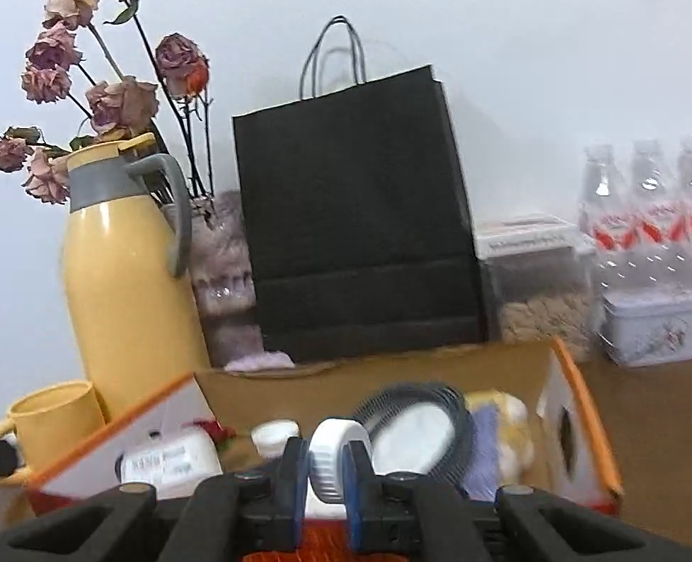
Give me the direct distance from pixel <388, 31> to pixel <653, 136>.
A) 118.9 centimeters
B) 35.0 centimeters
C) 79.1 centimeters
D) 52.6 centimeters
B)

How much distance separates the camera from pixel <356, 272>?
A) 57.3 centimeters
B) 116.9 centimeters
A)

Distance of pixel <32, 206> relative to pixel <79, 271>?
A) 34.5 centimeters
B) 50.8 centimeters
B)

